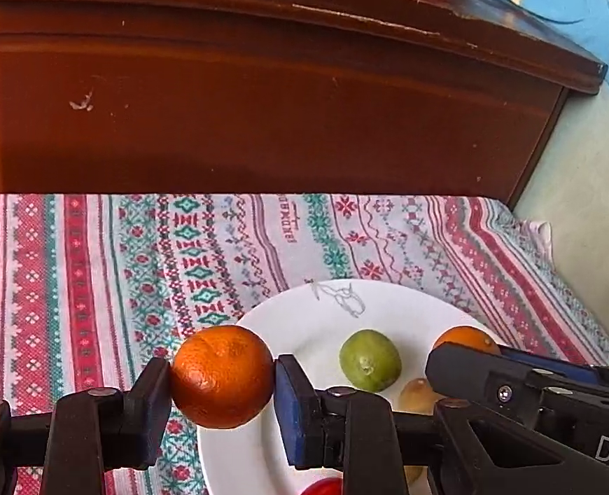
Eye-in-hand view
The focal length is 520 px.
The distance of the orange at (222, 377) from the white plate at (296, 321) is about 15.0cm.
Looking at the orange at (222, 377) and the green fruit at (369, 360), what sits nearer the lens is the orange.
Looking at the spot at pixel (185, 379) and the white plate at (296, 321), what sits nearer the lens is the spot at pixel (185, 379).
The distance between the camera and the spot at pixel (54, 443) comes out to 7.5cm.
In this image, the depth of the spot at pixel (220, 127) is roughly 32.4cm.
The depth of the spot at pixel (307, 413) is 10.6cm.
